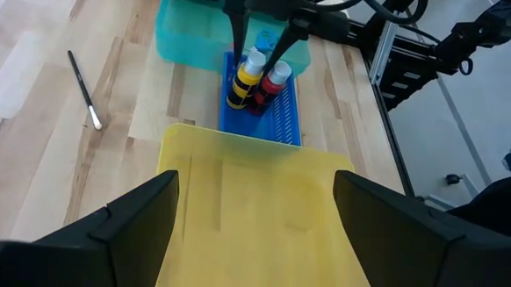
How far does the hand need to go straight ahead to be even with the red bottle seen at column 274, row 83?
A. 14.7 centimetres
B. 29.6 centimetres
B
The gripper needs to line up with the red bottle seen at column 274, row 83; what side-to-side move does that take?
A. right by 4.7 centimetres
B. left by 4.7 centimetres
A
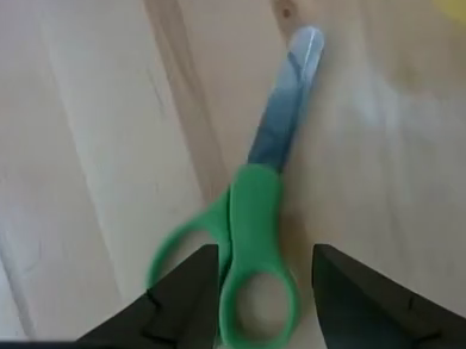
How far does the hand need to go straight ahead to be even with the green-handled scissors seen at column 253, row 230 (cm)?
2.3 centimetres
The gripper needs to line up with the green-handled scissors seen at column 253, row 230; what side-to-side move does that take (cm)?
left by 0.3 centimetres
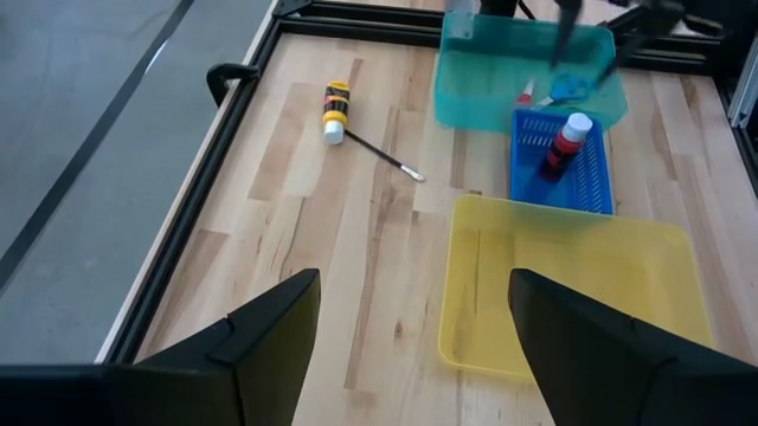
How far does the hand need to go straight ahead to be even with the white cap seen at column 579, row 123?
A. 35.6 centimetres
B. 54.0 centimetres
C. 82.0 centimetres
A
The gripper needs to line up with the white cap seen at column 579, row 123; what side-to-side move does that take?
A. left by 21.7 centimetres
B. right by 21.7 centimetres
B
